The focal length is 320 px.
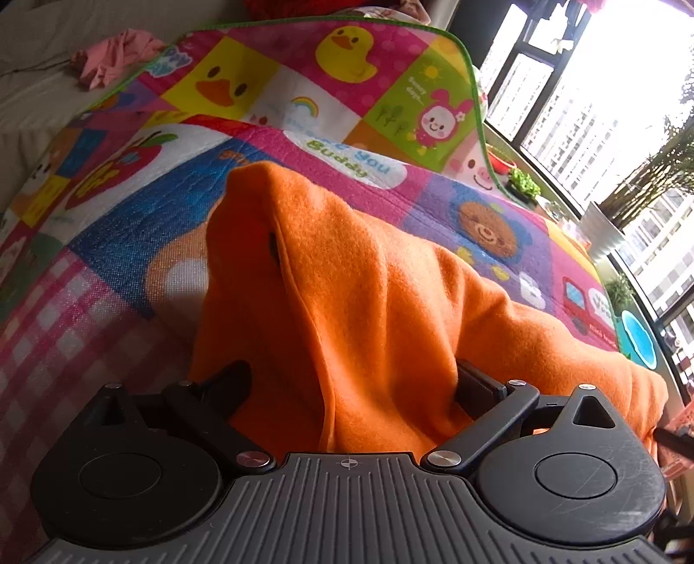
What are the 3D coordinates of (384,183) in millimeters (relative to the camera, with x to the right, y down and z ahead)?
(39, -106, 322)

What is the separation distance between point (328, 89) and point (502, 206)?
351mm

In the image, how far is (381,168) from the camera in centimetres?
33.8

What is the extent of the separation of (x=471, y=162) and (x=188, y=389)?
2.168 ft

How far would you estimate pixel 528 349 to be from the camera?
131 millimetres

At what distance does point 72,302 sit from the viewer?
13.8 centimetres

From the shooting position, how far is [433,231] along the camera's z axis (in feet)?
0.99

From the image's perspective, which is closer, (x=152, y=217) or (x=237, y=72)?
(x=152, y=217)

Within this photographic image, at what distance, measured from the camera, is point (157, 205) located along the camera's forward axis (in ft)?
0.67

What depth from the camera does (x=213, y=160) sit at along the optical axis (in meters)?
0.26

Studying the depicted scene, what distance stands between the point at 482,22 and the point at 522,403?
1248mm

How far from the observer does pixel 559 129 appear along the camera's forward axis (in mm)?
2002

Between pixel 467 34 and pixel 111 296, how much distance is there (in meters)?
1.20

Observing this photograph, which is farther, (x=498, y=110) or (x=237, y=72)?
(x=498, y=110)

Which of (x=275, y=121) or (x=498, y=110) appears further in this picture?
(x=498, y=110)

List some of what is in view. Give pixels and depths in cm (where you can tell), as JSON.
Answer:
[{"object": "pink garment", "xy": [117, 56], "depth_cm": 49.5}, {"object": "colourful cartoon play mat", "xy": [303, 87], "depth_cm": 48.5}, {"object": "orange fleece garment", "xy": [369, 303]}]

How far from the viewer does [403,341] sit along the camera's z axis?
0.12 metres

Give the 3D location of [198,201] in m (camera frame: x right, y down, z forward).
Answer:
(-0.110, -0.062, 0.217)
